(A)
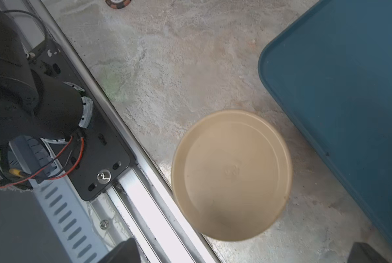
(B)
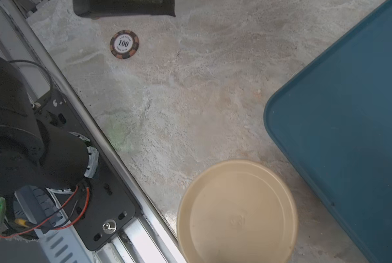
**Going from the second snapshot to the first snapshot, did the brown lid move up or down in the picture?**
up

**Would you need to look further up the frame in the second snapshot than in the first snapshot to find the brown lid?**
no

